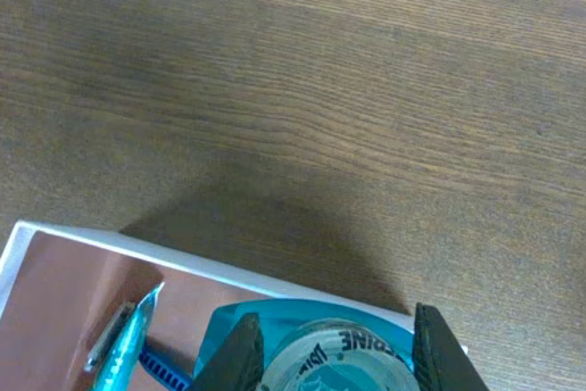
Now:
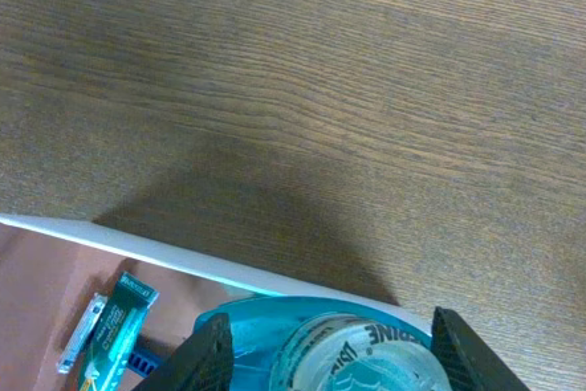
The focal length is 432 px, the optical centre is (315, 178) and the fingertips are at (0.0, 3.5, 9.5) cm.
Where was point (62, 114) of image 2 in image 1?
[92, 131]
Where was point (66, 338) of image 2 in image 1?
[94, 340]
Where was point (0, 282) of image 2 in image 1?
[39, 288]
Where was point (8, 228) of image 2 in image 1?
[48, 236]
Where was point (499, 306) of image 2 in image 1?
[507, 315]
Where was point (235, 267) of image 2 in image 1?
[252, 273]
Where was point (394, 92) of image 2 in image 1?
[404, 108]
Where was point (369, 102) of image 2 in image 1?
[379, 118]
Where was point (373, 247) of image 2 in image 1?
[384, 257]
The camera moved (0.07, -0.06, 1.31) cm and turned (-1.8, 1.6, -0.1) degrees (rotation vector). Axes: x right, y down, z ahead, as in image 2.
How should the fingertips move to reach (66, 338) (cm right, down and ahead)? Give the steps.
Match in image 1: (94, 340)
Lens distortion: small
Corrected for the turn = (94, 340) rotated by (1.8, -1.6, 0.1) degrees = (81, 327)
Parallax in x = 81 - 66 = 15 px
Pixels from centre = 81 - 315 = -234 px
Depth = (focal length * move right - pixels from centre * move ahead) / parallax = (432 * 0.07 - (-234) * 1.31) / 15 = (30.24 - (-306.54)) / 15 = 336.78 / 15 = 22.5 cm
Right of the camera = (x - centre x) * depth / focal length = (66 - 315) * 22.5 / 432 = -13.0 cm
Down from the camera = (y - centre y) * depth / focal length = (338 - 178) * 22.5 / 432 = 8.3 cm
From the fingertips = (right, down, depth) - fingertips = (-13.0, 8.3, 22.5) - (0.0, 3.5, 9.5) = (-13.0, 4.8, 13.0) cm
Between the fingers? no
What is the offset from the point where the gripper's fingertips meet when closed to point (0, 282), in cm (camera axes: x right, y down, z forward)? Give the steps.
Match in image 1: (39, 288)
Lens distortion: small
Corrected for the turn = (39, 288) rotated by (1.8, -1.6, 0.1) degrees = (24, 275)
Parallax in x = 24 - 0 = 24 px
Pixels from centre = 24 - 315 = -291 px
Depth = (focal length * move right - pixels from centre * move ahead) / parallax = (432 * 0.07 - (-291) * 1.31) / 24 = (30.24 - (-381.21)) / 24 = 411.45 / 24 = 17.1 cm
Right of the camera ~ -12.6 cm
Down from the camera ~ 4.2 cm
From the fingertips = (right, down, depth) - fingertips = (-12.6, 4.2, 17.1) - (0.0, 3.5, 9.5) = (-12.6, 0.7, 7.6) cm
Between the fingers? no
